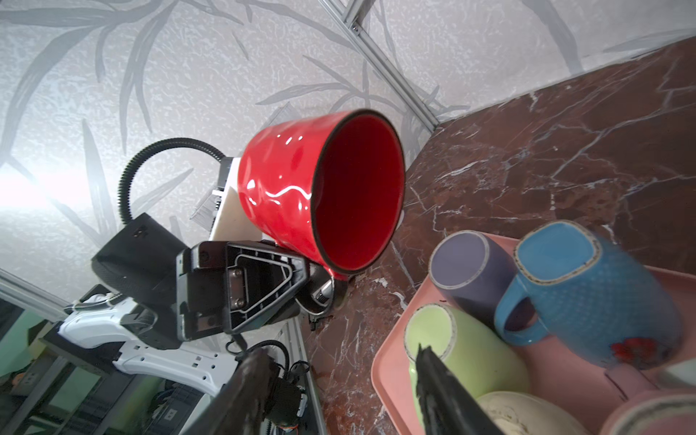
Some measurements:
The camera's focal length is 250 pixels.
Operator: If a hand at the photo's centre retreats from the handle at pixel <523, 337>, does it go right or left? Return JSON.
Robot: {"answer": "left"}
Operator: If a wipe transition reveals the image starting from the right edge, is the gripper revealed before or after the handle at pixel <523, 337>? Return JSON.
Robot: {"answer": "after"}
Operator: For someone facing the lens head-on, which arm, left or right, could reach the pink tray at pixel <562, 373> without crossing their body? Return JSON.
Robot: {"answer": "left"}
